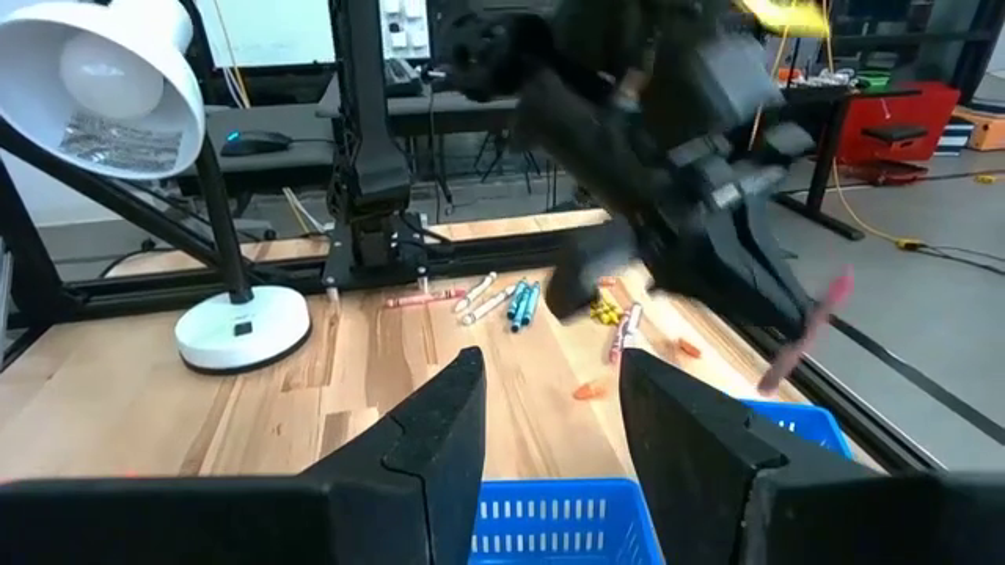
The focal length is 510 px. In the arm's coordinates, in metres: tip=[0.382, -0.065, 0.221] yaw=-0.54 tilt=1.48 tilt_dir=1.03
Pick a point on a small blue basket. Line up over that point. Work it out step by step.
Small blue basket: pixel (556, 520)
Where the gripper would land: below the image
Error right in the image ~ 0.013 m
Error up in the image ~ 0.121 m
Image right, in the arm's axes = (cos(yaw), sin(yaw)) = (cos(-0.54), sin(-0.54)) = (0.858, -0.514)
Image up, in the arm's axes = (-sin(yaw), cos(yaw)) = (0.514, 0.858)
Move = error right * image right + error up * image up = 0.013 * (0.858, -0.514) + 0.121 * (0.514, 0.858) = (0.073, 0.097) m
New position = tip + move = (0.382, -0.065) + (0.073, 0.097) = (0.455, 0.032) m
Length of the move = sqrt(0.073**2 + 0.097**2) = 0.121 m
Lined up before moving (within 0.02 m)? 0.121 >= 0.02, so no
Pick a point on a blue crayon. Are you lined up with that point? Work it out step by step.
Blue crayon: pixel (528, 311)
Where the gripper would land: below the image
Error right in the image ~ 0.003 m
Error up in the image ~ 0.397 m
Image right, in the arm's axes = (cos(yaw), sin(yaw)) = (cos(-0.54), sin(-0.54)) = (0.858, -0.514)
Image up, in the arm's axes = (-sin(yaw), cos(yaw)) = (0.514, 0.858)
Move = error right * image right + error up * image up = 0.003 * (0.858, -0.514) + 0.397 * (0.514, 0.858) = (0.207, 0.339) m
New position = tip + move = (0.382, -0.065) + (0.207, 0.339) = (0.589, 0.274) m
Length of the move = sqrt(0.207**2 + 0.339**2) = 0.397 m
Lined up (within 0.02 m)? 0.397 >= 0.02, so no
